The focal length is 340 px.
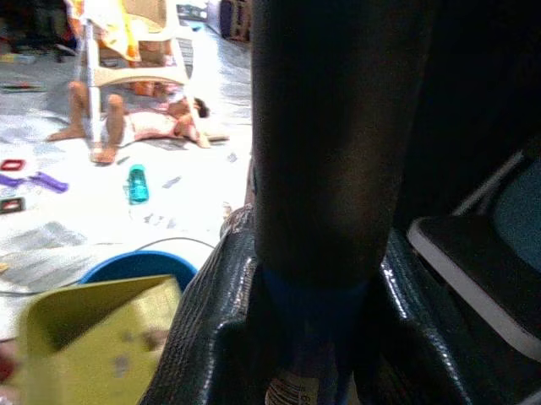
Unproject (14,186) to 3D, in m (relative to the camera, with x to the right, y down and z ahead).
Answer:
(-0.986, -0.038, 1.323)

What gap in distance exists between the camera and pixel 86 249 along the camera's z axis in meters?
1.136

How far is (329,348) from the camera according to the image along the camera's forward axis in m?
0.067

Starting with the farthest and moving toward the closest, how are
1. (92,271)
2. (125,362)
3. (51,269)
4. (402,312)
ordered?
(51,269), (92,271), (125,362), (402,312)

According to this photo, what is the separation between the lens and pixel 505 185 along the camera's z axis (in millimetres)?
913

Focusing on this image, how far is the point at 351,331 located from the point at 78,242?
50.37 inches

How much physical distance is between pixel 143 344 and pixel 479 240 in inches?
30.45

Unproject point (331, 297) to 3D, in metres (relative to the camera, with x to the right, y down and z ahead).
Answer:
(0.011, 0.018, 0.060)

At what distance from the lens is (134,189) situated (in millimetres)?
1385

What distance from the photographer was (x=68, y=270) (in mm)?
1058

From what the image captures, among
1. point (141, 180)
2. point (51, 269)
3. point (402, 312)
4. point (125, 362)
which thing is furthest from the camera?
point (141, 180)

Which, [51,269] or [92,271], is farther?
[51,269]

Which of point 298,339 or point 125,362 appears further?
point 125,362

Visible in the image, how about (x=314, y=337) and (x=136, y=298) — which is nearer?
(x=314, y=337)

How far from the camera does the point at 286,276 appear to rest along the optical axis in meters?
0.060

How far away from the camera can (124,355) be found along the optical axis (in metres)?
0.566

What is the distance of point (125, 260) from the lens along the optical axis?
821mm

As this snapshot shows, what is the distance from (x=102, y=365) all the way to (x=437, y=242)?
0.722 meters

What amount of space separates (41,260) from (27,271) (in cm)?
5.0

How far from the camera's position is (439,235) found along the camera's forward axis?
32.26 inches

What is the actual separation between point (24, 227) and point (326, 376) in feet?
4.554

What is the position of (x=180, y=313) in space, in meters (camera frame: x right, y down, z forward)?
(-0.017, 0.021, 0.063)

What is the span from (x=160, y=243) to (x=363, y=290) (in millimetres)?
1227
